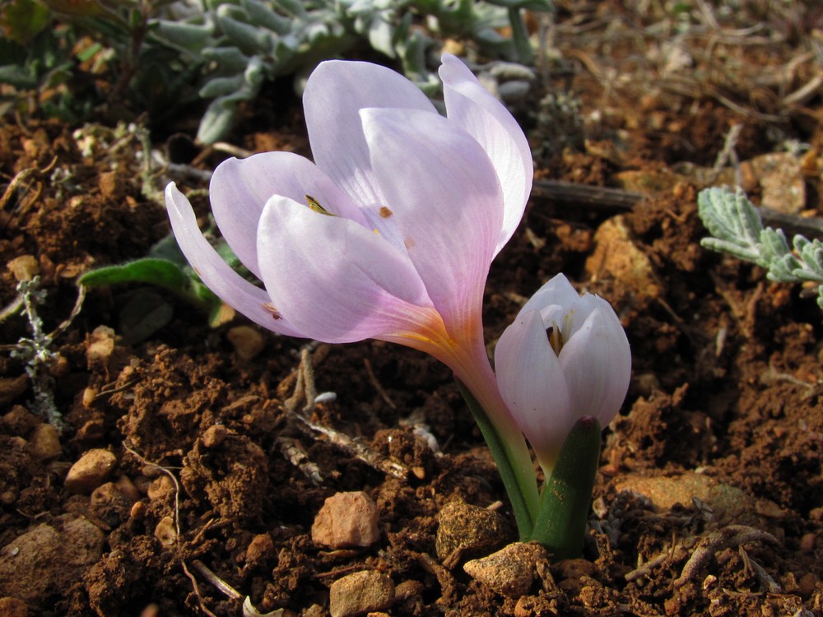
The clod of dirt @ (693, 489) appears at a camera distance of 0.191 m.
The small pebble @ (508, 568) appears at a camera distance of 0.165 m.
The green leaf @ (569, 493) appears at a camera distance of 0.163 m.
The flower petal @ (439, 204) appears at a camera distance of 0.147 m.
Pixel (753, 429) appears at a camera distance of 0.209 m.
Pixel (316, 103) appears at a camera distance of 0.167 m.
